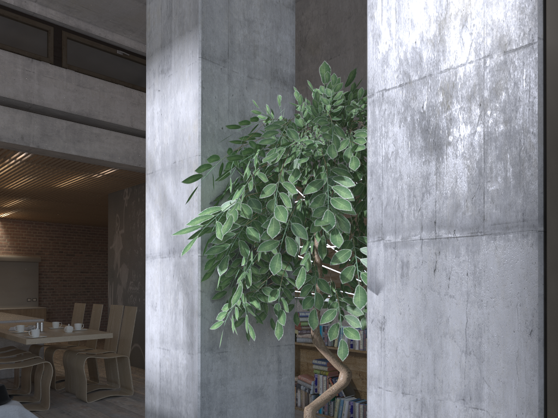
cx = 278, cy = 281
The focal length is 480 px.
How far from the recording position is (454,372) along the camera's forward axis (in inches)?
40.4

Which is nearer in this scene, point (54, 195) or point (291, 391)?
point (291, 391)

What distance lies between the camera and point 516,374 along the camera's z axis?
0.94 metres

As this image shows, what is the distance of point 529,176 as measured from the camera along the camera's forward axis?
36.2 inches

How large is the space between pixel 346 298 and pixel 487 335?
0.48 m

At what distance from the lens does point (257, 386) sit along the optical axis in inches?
75.8

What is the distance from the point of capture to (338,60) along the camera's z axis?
564 centimetres

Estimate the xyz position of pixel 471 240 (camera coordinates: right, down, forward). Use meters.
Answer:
(0.40, -0.08, 1.00)

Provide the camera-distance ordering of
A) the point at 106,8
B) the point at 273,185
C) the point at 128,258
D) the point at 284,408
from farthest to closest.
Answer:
the point at 128,258, the point at 106,8, the point at 284,408, the point at 273,185

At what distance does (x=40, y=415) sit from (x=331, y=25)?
18.7ft

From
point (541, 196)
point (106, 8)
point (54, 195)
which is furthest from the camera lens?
point (54, 195)

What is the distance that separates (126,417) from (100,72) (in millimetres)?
4851

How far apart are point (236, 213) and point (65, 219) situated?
1301 centimetres

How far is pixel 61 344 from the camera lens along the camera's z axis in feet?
24.5

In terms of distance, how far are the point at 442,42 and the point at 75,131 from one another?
6.47m

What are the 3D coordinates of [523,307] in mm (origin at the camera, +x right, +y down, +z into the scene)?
(474, 52, 927)

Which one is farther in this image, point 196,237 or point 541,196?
point 196,237

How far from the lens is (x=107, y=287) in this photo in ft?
49.0

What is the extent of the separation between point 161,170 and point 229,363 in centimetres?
82

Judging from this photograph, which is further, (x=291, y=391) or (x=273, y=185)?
(x=291, y=391)

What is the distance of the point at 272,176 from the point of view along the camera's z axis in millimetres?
1678

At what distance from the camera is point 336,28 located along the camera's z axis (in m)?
5.67

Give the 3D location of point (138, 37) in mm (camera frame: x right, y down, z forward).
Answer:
(-2071, -3587, 7026)
